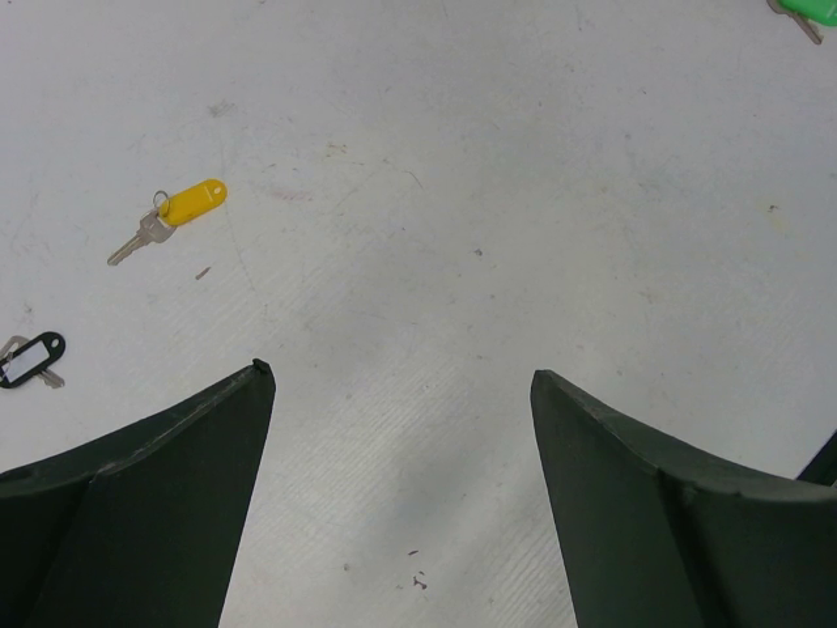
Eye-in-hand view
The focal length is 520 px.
Operator question: is the yellow key seen at (177, 216) to the gripper's left in this view? True or false? If it isn't there, say 'NOT_FOUND'.
=> True.
